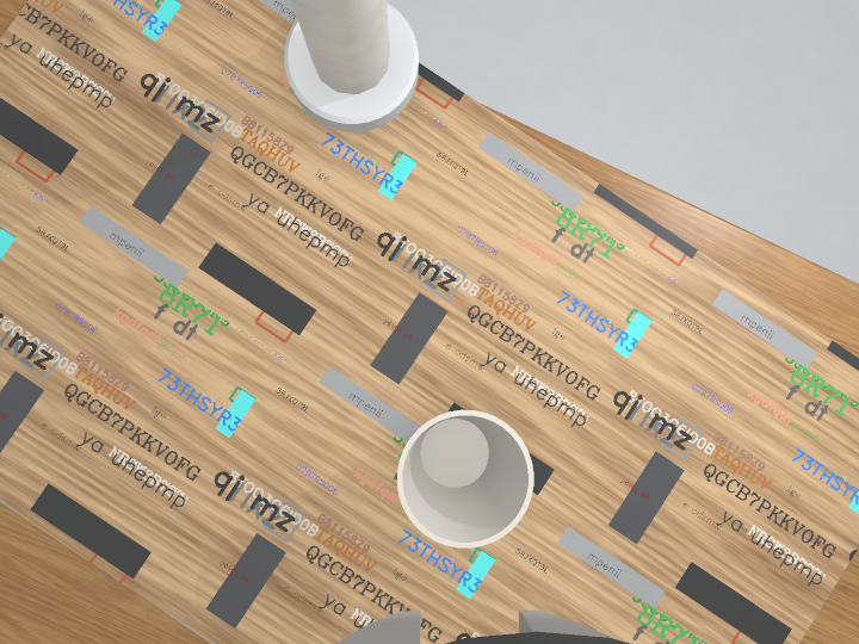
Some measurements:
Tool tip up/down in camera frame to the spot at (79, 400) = up
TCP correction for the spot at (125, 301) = 0.21 meters left and 0.08 meters up
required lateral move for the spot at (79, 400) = left
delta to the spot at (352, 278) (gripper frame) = 0.06 meters left, 0.10 meters up and 0.32 meters forward
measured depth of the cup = 0.45 meters
